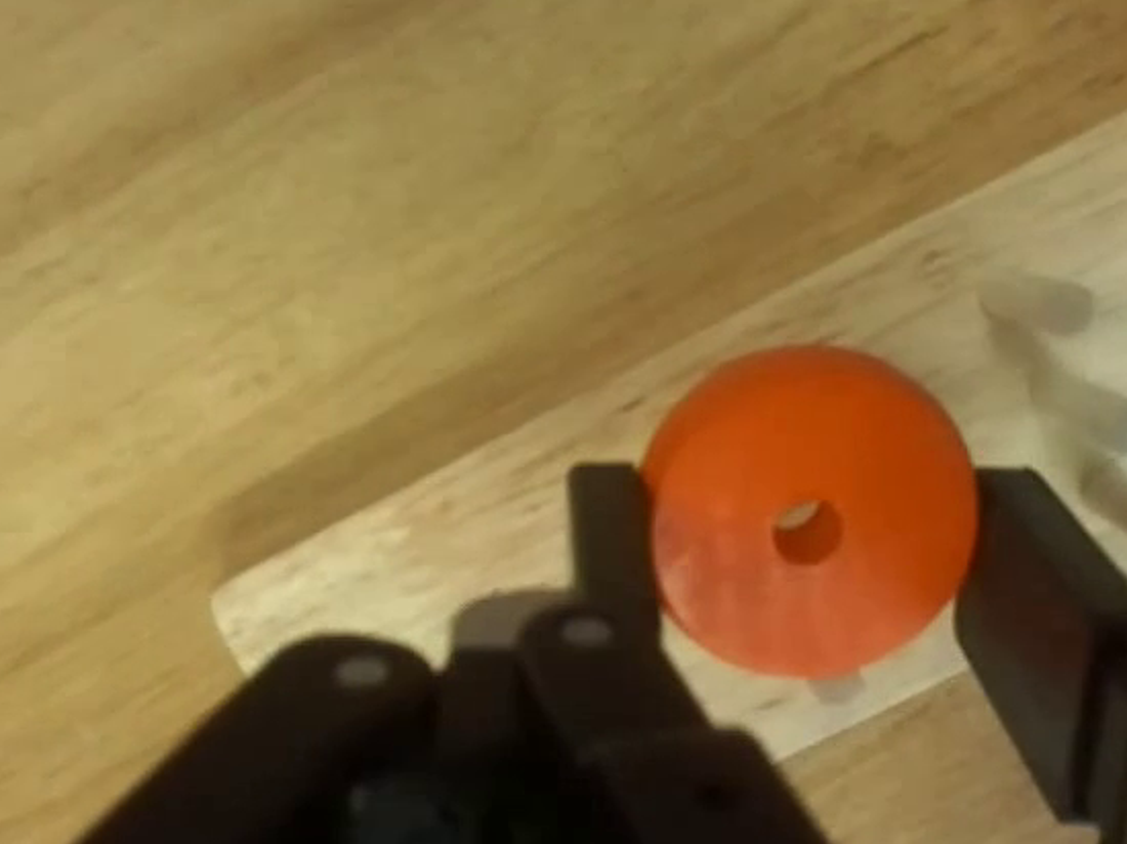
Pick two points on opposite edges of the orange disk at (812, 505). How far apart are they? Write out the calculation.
Real size ~ 3.7 cm
Endpoints: (791, 347), (837, 682)
Size in pixels = sqrt((837 - 791)**2 + (682 - 347)**2) = 338 px
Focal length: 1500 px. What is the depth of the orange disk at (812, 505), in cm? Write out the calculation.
Distance from the camera = focal length * real size / size in pixels = 1500 * 3.7 / 338 = 16.4 cm
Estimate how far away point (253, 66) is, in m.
0.197
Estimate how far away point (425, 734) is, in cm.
11.8
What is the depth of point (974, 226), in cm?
18.6
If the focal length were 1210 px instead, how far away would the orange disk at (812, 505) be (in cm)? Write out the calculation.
Distance from the camera = focal length * real size / size in pixels = 1210 * 3.7 / 338 = 13.2 cm
